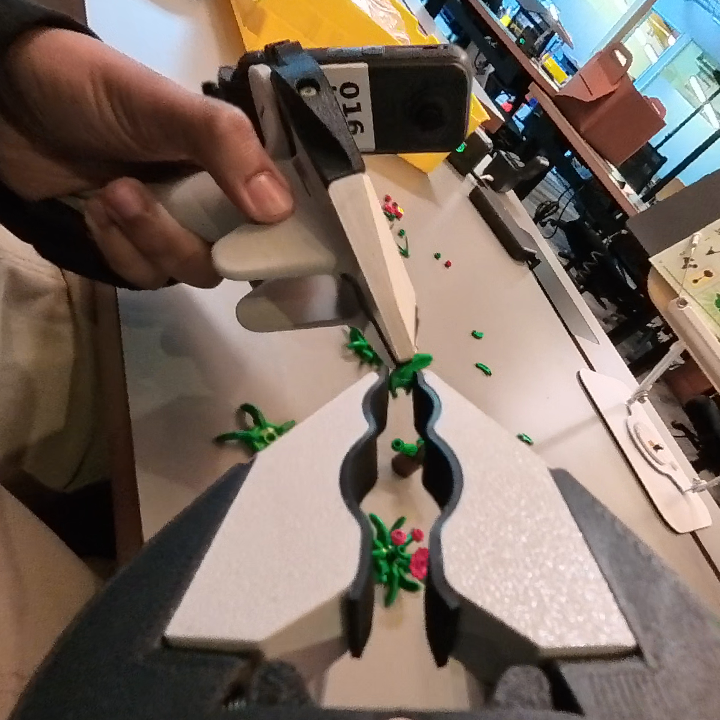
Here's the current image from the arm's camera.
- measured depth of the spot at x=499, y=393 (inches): 17.0
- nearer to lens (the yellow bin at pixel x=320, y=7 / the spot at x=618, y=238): yellow bin at pixel x=320, y=7
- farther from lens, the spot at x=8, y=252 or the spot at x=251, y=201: spot at x=8, y=252
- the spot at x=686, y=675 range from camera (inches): 2.1
